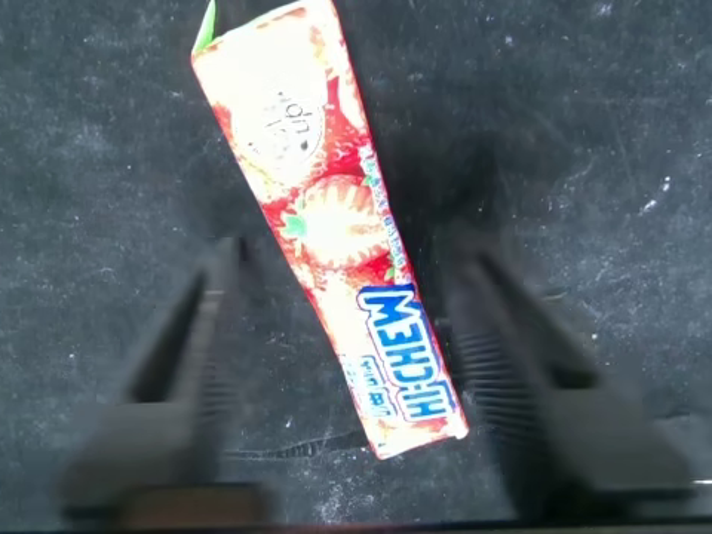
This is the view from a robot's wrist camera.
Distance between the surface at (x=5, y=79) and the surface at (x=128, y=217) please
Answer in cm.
3.9cm
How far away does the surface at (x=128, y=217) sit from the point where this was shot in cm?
11.2cm
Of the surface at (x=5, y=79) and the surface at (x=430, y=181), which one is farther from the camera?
The surface at (x=430, y=181)
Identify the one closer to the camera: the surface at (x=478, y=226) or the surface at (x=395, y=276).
The surface at (x=395, y=276)
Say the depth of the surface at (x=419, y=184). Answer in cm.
12.7cm
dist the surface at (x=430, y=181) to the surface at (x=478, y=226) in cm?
2.0cm
